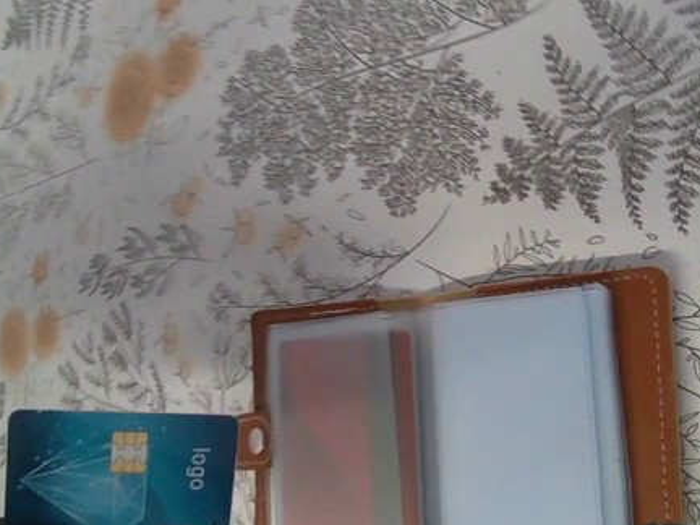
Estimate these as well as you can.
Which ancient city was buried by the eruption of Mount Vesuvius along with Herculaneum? Pompeii was buried along with Herculaneum in AD 79.
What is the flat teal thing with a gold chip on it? It is a bank-style chip card.
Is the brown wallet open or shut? The brown wallet is open.
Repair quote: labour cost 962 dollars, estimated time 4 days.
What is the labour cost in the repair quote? 962 dollars
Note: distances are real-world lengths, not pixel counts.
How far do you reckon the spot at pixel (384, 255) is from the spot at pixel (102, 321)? 18.7 cm.
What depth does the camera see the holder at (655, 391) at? 17.5 cm.
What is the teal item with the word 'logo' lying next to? It is lying next to the brown card holder, on its left side.
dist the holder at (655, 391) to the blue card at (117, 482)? 14.0 cm.
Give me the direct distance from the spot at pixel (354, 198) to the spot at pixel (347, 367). 6.5 cm.
